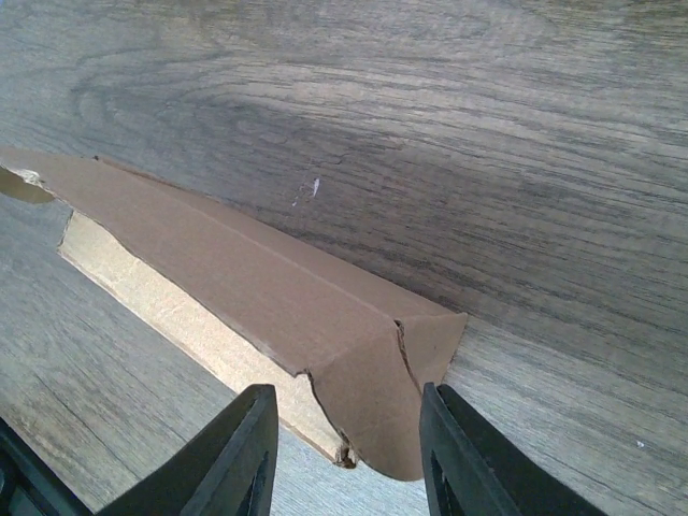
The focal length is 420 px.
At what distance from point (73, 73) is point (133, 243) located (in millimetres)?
381

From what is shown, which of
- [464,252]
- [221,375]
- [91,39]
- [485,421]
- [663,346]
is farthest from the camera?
[91,39]

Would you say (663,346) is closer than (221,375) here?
No

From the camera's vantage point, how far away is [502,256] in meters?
0.206

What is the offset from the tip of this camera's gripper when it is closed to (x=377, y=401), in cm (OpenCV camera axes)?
(0.7, 0.0, 0.7)

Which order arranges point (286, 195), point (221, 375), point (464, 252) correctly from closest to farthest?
point (221, 375) < point (464, 252) < point (286, 195)

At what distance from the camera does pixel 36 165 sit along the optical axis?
158mm

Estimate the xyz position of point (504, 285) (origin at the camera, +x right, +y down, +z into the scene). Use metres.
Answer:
(0.079, 0.013, 0.203)

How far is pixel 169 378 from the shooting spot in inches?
11.01

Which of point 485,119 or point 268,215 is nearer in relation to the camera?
point 485,119

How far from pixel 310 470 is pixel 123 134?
0.300m

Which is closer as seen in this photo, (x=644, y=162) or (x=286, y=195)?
(x=644, y=162)

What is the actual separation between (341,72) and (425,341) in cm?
19.3

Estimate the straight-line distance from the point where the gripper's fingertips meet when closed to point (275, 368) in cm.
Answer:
5.1

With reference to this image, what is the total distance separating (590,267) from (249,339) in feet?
0.547

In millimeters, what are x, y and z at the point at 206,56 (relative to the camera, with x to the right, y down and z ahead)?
(-105, -157, 324)

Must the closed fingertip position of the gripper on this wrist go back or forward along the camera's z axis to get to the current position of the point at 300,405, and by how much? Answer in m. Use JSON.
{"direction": "forward", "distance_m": 0.039}

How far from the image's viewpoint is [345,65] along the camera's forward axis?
26.7 centimetres

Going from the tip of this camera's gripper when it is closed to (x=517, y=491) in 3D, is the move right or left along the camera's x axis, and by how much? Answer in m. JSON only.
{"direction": "right", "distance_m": 0.020}

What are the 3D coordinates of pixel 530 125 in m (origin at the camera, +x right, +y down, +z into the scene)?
(0.096, -0.068, 0.212)

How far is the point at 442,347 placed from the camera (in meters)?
0.177

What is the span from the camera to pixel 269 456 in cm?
8.8

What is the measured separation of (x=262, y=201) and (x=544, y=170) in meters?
0.166

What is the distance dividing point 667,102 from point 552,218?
0.232ft

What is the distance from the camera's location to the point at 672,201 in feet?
0.594

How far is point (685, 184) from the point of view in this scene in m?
0.180

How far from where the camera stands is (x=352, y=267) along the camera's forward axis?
22.1cm
